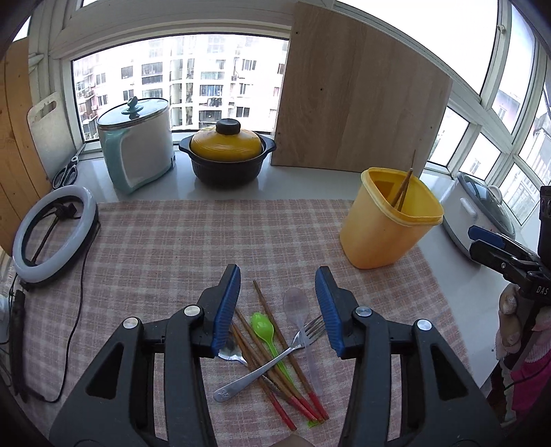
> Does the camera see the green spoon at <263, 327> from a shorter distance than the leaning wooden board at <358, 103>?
yes
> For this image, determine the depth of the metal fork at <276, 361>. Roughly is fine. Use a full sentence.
The depth at the metal fork at <276, 361> is 21 centimetres.
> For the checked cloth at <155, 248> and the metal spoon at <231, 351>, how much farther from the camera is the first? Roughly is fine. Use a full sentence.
Along the optical axis, the checked cloth at <155, 248> lies beyond the metal spoon at <231, 351> by 8 centimetres.
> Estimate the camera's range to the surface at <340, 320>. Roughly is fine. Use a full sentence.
From the look of it, the surface at <340, 320> is 7 centimetres from the camera.
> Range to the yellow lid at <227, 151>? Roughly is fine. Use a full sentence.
Looking through the camera, the yellow lid at <227, 151> is about 36 centimetres away.
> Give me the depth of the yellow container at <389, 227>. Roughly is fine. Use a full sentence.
Measured from the camera, the yellow container at <389, 227> is 25 centimetres away.
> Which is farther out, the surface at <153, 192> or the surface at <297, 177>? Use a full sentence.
Of the pair the surface at <153, 192> and the surface at <297, 177>, the one farther out is the surface at <297, 177>.
